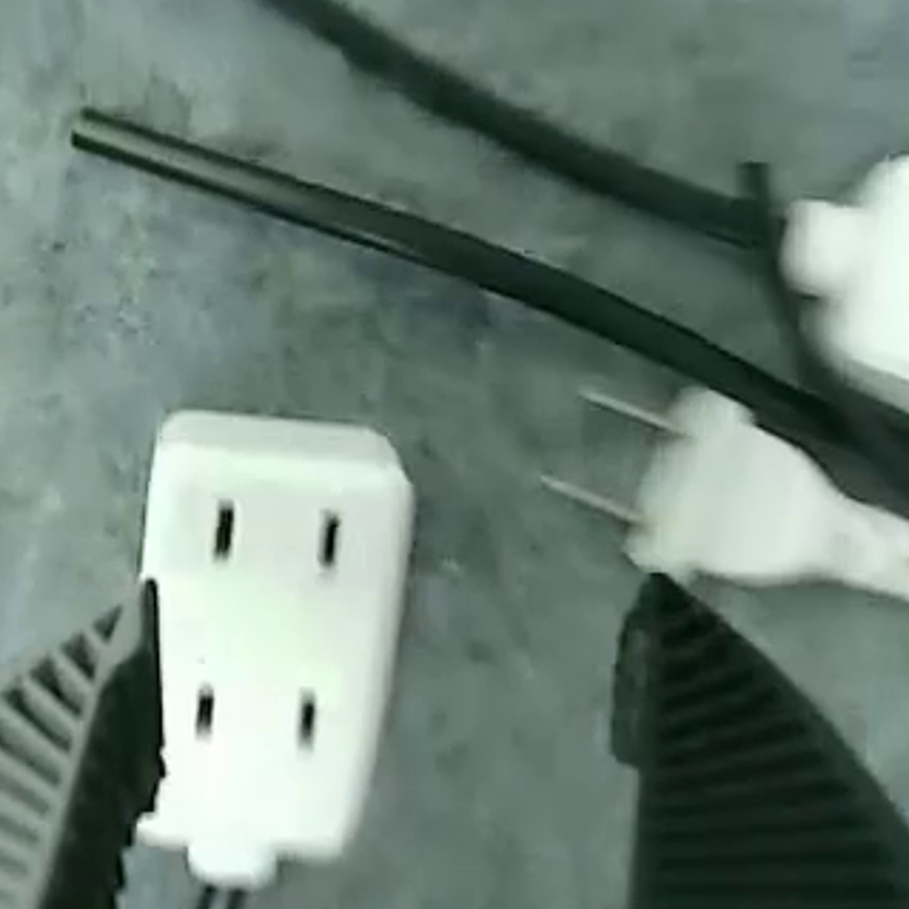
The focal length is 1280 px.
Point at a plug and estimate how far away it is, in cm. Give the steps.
Position in the image: (736, 505)
Opposite edges: (715, 578), (797, 451)
Size in pixels = √((797 - 715)² + (578 - 451)²) = 151 px
True size ≈ 2.0 cm
Distance = focal length × true size / size in pixels = 1280 × 2.0 / 151 = 17.0 cm
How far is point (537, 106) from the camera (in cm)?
17.7
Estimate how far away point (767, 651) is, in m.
0.183
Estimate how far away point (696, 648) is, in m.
0.114
